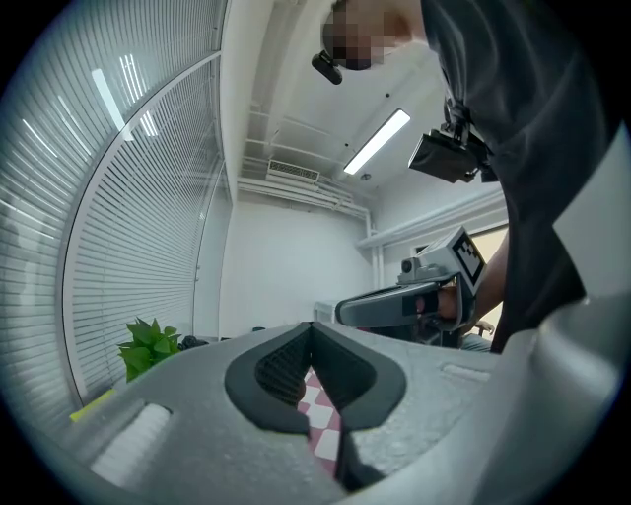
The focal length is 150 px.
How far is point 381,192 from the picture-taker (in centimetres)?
318.4

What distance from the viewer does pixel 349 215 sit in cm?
359.6

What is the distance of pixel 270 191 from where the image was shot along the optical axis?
255.2 cm

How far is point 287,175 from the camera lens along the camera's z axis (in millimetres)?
2351

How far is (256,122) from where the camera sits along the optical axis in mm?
1745

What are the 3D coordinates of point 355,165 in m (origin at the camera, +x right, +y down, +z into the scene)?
(0.622, -1.300, 1.991)

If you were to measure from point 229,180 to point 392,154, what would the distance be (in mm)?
2711

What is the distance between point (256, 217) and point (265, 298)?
1493mm

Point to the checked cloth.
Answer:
(324, 425)

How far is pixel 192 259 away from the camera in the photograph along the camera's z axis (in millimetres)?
1007

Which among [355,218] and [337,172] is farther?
[355,218]

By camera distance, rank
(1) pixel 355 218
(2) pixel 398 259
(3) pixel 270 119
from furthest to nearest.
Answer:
1. (1) pixel 355 218
2. (2) pixel 398 259
3. (3) pixel 270 119

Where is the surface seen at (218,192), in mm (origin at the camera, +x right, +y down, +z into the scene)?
(-1065, -666, 1434)

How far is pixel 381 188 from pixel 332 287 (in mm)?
2536

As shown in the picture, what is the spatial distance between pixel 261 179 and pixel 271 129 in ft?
3.003

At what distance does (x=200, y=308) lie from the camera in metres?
1.164

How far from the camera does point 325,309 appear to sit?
8.362ft

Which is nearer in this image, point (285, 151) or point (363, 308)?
point (363, 308)
